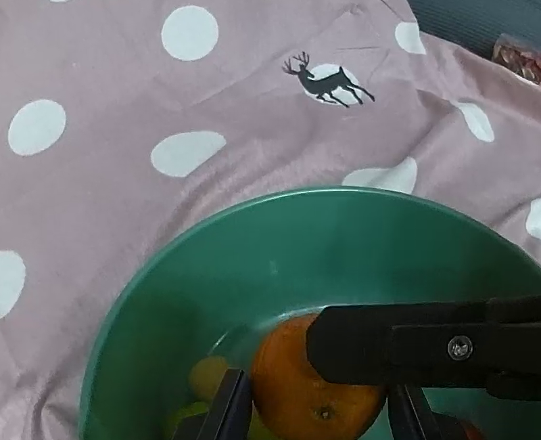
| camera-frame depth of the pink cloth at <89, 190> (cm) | 33.3 |
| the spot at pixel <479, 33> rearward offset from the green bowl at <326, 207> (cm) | 28.6 |
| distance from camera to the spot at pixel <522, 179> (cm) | 36.6 |
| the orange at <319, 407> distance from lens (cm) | 10.5 |
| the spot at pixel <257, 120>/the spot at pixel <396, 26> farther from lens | spot at pixel <396, 26> |
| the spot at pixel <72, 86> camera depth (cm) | 41.2 |
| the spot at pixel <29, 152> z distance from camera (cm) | 37.3 |
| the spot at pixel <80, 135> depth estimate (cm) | 38.9 |
